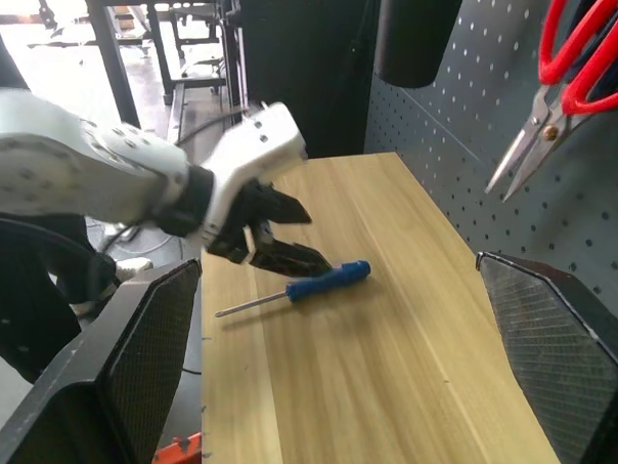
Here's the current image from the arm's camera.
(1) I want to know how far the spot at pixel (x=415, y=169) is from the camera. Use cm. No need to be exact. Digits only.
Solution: 53
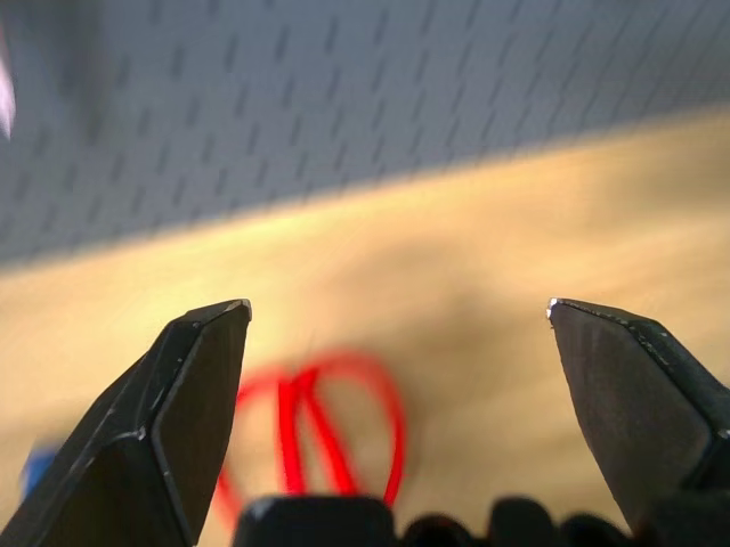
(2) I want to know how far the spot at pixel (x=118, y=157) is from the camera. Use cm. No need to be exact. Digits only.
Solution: 23
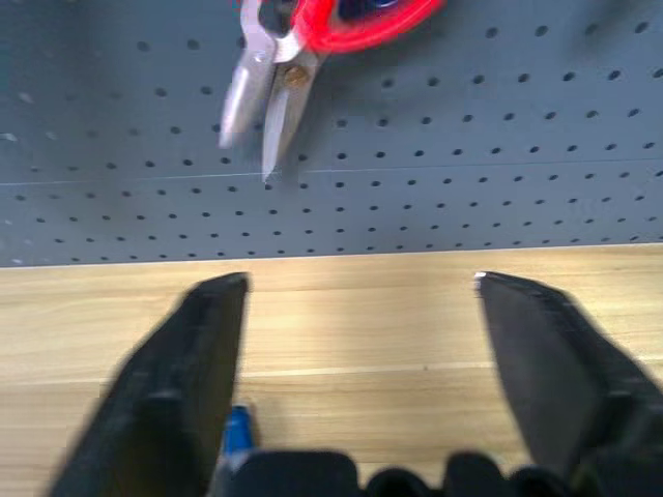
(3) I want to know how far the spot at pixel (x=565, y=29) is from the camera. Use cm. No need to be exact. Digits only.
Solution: 19
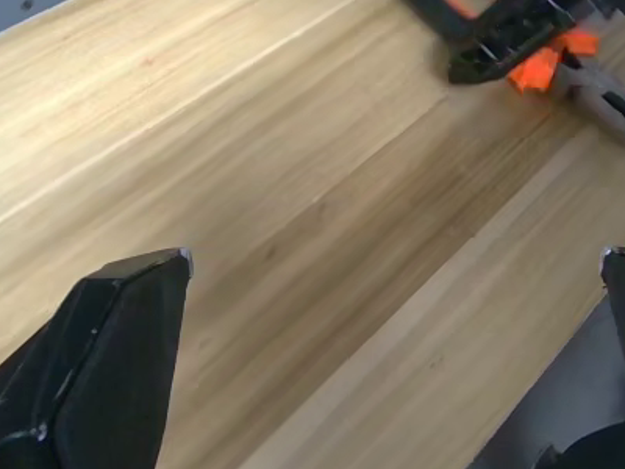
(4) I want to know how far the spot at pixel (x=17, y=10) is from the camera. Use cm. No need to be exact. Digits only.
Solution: 30
